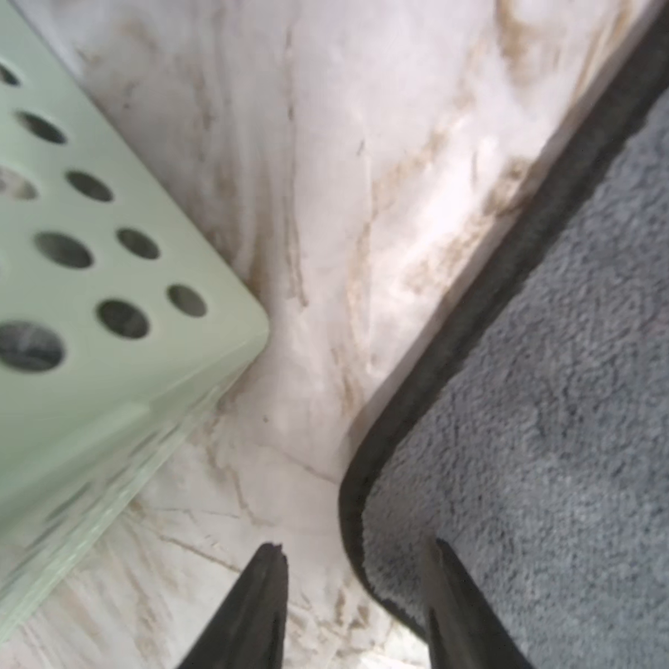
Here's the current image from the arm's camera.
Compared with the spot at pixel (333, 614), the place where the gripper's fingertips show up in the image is higher.
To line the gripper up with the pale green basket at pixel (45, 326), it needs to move 0.044 m to the left.
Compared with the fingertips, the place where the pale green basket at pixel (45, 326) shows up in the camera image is higher.
